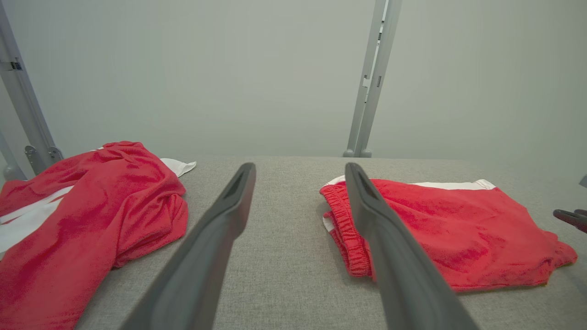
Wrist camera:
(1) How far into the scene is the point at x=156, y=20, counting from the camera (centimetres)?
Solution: 57.9 cm.
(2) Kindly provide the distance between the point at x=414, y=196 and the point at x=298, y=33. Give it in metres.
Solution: 0.547 m.
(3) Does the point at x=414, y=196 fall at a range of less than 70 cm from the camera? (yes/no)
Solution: Yes.
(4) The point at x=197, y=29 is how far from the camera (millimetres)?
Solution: 600 mm.
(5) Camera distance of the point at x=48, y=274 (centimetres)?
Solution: 18.8 cm.
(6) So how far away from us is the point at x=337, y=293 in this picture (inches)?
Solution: 8.3 in.
